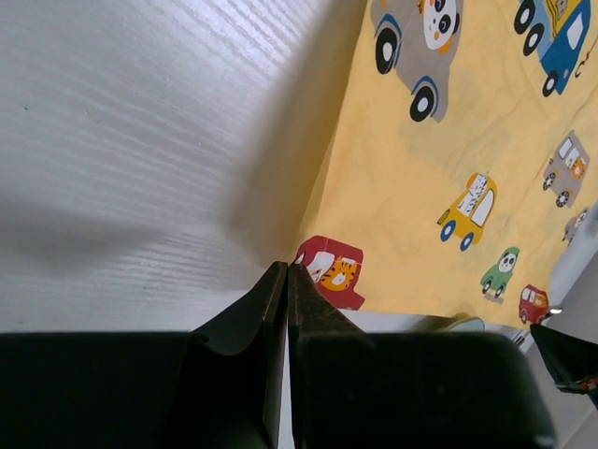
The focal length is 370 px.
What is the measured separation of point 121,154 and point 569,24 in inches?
11.48

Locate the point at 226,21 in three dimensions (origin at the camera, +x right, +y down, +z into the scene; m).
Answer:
(-0.024, -0.066, 0.116)

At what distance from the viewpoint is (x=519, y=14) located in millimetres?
205

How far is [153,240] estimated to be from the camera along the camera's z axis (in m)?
0.136

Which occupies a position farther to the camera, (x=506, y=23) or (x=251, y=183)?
(x=506, y=23)

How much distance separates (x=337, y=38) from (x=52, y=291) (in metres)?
0.138

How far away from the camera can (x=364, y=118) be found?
0.549ft

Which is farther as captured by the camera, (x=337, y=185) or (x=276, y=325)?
(x=337, y=185)

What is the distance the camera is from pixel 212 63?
0.390 ft

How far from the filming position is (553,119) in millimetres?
294

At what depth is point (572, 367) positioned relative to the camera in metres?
0.484

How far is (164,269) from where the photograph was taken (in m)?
0.144

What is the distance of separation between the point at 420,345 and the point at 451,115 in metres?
0.205

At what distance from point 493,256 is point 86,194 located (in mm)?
358

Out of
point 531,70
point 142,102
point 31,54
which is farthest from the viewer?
point 531,70

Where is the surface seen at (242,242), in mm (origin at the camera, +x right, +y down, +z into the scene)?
(-26, 6, 161)

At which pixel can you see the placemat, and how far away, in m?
[420, 186], 0.222 m

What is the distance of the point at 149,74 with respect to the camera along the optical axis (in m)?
0.110
